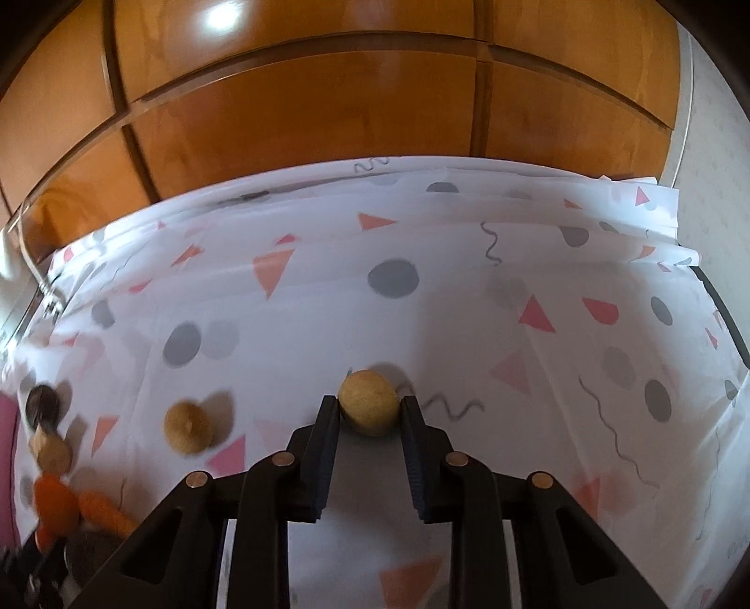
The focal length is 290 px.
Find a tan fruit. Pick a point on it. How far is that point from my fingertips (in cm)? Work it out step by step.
Where the fingertips would meet: at (371, 406), depth ≈ 12.9 cm
Tan fruit: at (369, 403), depth ≈ 10.9 cm
Forward = object depth - fingertip depth = 10.9 - 12.9 = -2.0 cm
Right of the fingertips ≈ -0.1 cm
Down from the fingertips ≈ -0.7 cm
Distance = sqrt(forward^2 + right^2 + down^2) = sqrt((-2.0)^2 + (-0.1)^2 + (-0.7)^2) = 2.1 cm
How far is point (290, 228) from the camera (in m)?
0.220
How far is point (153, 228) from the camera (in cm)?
25.4
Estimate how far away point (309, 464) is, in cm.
7.6
